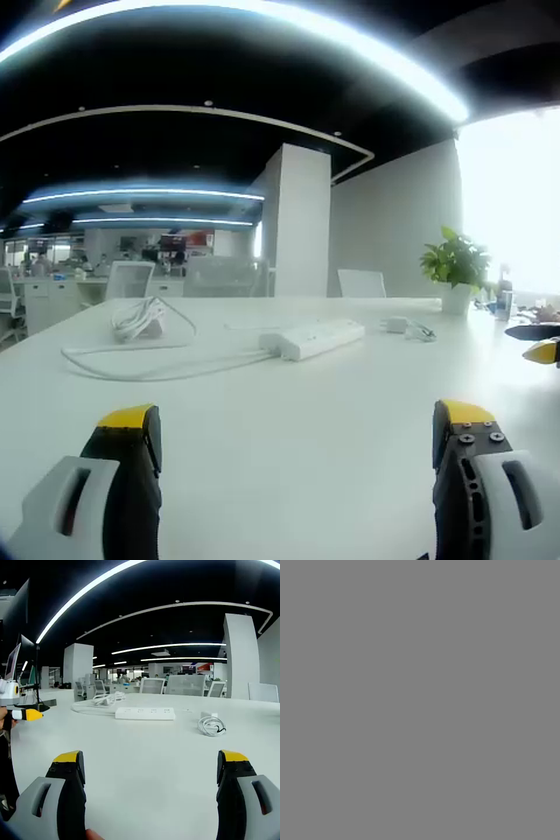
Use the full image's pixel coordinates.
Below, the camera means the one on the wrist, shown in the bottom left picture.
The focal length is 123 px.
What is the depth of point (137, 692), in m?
2.815
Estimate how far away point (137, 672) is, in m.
4.601
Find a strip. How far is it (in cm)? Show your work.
Location: (144, 713)
Endpoints: (115, 713), (174, 713)
Size in the image = 174 - 115 = 59 px
True size ~ 20.1 cm
Distance from the camera = focal length * true size / size in the image = 123 * 20.1 / 59 = 41.9 cm
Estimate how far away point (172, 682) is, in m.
1.367
